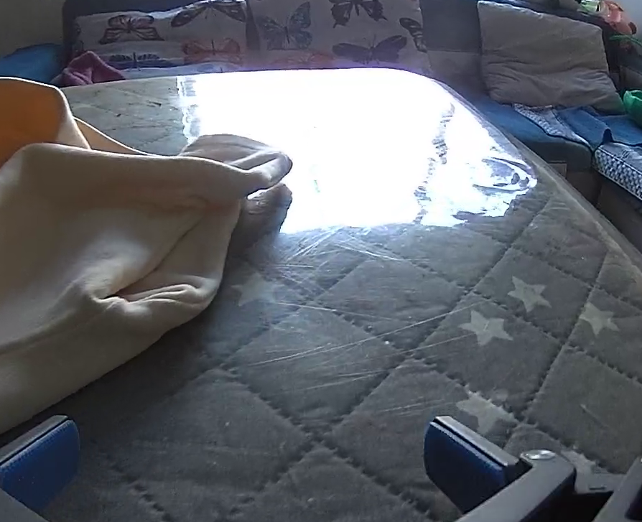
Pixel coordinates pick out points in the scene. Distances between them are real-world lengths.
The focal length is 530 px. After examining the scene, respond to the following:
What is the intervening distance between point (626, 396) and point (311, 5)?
177.4 cm

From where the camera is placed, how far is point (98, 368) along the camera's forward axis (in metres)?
0.177

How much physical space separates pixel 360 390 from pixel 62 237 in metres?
0.139

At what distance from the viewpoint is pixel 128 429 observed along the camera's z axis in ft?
0.539

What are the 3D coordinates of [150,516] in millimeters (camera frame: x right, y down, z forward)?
(-48, 75, 137)

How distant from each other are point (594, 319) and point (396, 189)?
0.150 m

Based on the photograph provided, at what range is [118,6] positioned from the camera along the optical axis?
165.3 cm

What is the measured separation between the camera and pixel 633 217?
1350 mm

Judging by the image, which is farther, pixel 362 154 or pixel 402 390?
pixel 362 154

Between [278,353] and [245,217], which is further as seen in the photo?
[245,217]

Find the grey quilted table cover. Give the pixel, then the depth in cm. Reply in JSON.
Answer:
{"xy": [431, 370], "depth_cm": 19.8}

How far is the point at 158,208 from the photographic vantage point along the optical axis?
253 millimetres

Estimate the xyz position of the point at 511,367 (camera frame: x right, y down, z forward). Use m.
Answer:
(0.077, 0.041, 0.201)

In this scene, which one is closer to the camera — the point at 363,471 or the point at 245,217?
the point at 363,471

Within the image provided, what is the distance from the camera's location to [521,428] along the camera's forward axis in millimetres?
174

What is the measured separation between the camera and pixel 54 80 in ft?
4.636

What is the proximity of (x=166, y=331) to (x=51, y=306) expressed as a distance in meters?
0.045

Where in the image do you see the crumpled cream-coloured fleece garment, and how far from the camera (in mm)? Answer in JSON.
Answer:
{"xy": [21, 270], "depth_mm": 189}

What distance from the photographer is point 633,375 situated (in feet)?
0.653
